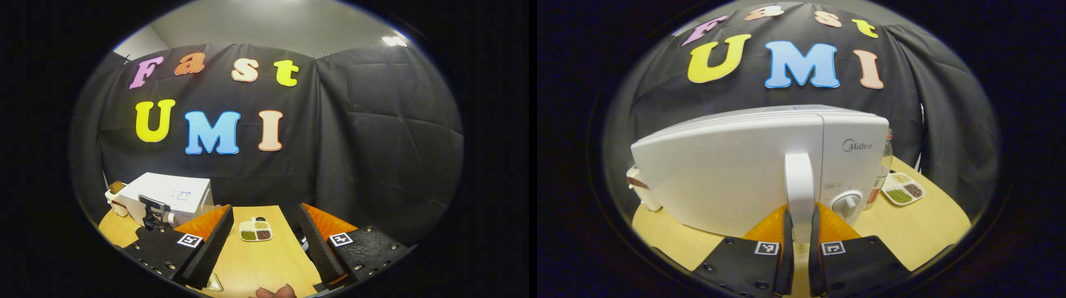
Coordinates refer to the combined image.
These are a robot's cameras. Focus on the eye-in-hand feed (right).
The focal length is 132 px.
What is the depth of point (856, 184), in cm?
13.9
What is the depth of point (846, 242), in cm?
6.2
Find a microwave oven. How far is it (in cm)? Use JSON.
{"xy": [751, 166], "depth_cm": 11.4}
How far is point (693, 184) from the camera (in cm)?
11.7
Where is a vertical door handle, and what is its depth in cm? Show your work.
Position in the image: (799, 190)
Edges: (787, 198), (814, 197)
Size in the image = √((814 - 787)² + (198 - 197)²) = 27 px
Physical size ≈ 2.1 cm
Distance from the camera = focal length · physical size / size in the image = 132 · 2.1 / 27 = 10.3 cm
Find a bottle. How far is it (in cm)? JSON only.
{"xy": [882, 170], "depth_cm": 21.7}
